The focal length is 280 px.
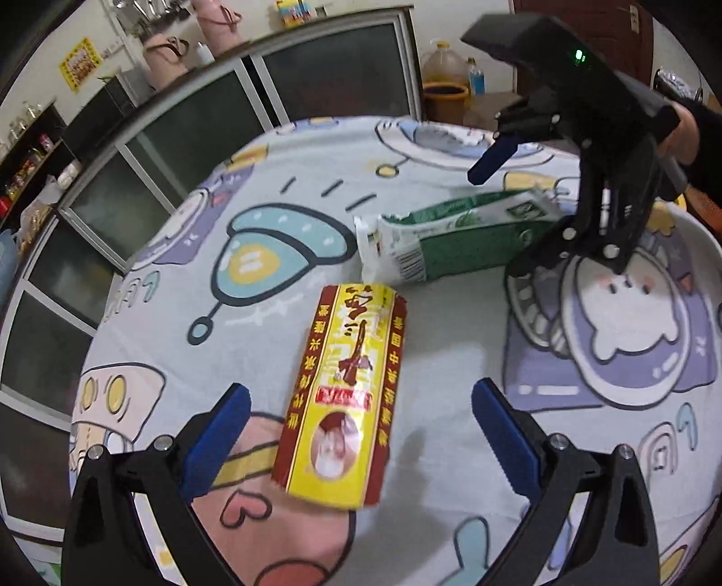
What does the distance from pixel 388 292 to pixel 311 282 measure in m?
0.081

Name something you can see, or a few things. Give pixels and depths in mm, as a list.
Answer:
- orange bucket (445, 97): 974 mm
- cartoon tablecloth (280, 189): 300 mm

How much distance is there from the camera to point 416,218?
0.215 m

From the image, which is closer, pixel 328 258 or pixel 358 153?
pixel 328 258

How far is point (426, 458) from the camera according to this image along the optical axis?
0.460 ft

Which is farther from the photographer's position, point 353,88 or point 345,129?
point 353,88

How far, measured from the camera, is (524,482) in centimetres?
6.1

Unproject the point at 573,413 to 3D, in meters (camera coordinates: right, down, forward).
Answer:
(0.135, 0.068, 0.129)

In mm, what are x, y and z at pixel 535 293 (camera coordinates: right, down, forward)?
(128, -10, 175)

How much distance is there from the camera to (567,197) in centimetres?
21.2

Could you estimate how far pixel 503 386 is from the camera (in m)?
0.151

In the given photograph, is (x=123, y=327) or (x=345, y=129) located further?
(x=345, y=129)

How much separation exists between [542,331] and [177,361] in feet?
0.981

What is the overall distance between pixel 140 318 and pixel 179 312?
77 millimetres

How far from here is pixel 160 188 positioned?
0.906 m

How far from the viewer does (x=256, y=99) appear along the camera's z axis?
787 mm

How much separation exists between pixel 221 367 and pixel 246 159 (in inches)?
13.07

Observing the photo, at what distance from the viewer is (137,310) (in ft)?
0.851
